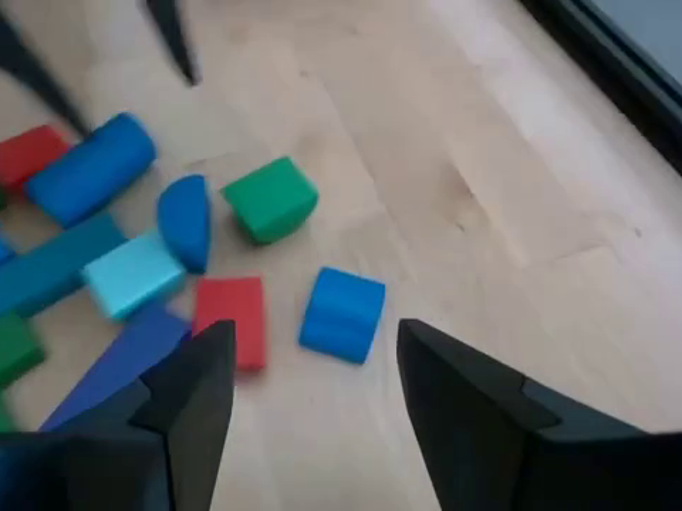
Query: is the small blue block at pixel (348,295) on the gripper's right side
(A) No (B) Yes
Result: (B)
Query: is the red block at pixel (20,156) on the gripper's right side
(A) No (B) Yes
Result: (A)
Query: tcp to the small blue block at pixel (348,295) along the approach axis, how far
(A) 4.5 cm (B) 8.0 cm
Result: (B)
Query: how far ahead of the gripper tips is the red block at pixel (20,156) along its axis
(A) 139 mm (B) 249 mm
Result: (A)
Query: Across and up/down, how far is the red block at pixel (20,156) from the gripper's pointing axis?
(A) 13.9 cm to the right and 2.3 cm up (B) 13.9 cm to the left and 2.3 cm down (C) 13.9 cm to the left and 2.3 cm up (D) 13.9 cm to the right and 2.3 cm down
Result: (C)
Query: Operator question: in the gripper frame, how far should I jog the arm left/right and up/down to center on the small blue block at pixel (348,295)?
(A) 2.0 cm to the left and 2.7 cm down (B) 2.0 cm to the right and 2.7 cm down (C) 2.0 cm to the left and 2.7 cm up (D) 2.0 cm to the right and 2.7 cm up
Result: (B)
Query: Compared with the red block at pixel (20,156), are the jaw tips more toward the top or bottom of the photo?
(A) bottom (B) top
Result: (A)
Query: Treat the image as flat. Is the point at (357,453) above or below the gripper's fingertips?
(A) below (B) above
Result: (A)
